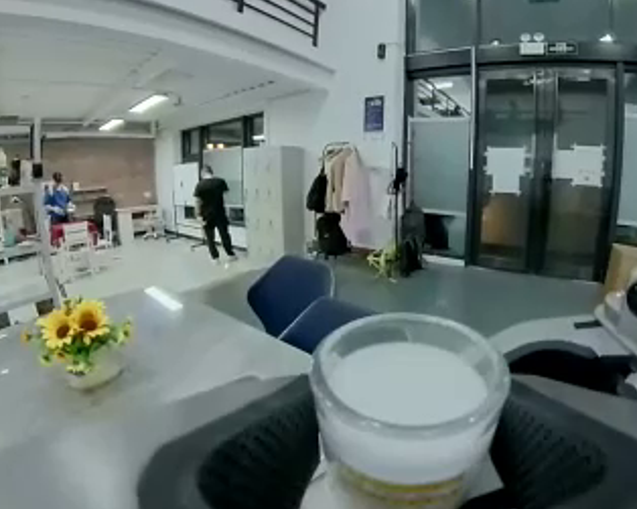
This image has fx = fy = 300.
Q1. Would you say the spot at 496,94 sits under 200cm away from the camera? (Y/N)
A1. N

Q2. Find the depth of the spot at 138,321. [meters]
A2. 0.927m

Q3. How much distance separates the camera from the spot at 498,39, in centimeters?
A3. 267.3cm

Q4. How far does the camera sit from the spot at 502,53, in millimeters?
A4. 2614mm

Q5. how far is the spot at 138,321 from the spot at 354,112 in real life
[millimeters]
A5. 3660mm

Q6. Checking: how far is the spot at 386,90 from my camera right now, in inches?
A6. 135.2in

